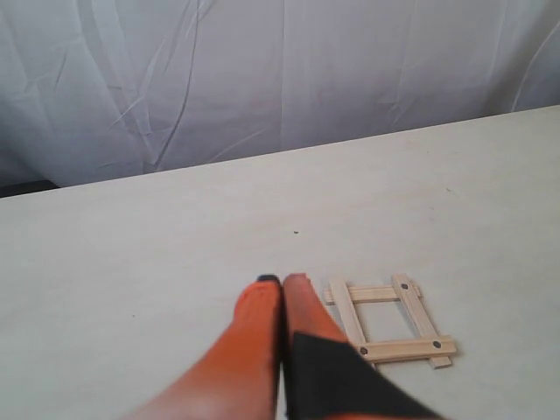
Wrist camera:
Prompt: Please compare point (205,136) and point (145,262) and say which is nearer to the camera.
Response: The nearer one is point (145,262).

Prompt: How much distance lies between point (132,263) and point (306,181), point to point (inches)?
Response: Around 11.3 inches, point to point.

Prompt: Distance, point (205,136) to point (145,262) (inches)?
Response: They're about 13.5 inches apart.

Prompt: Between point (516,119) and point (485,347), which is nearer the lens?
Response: Point (485,347) is nearer.

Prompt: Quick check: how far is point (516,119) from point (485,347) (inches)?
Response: 23.8 inches

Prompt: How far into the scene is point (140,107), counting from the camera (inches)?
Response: Looks like 28.8 inches.

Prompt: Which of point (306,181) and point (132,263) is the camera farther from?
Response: It's point (306,181).

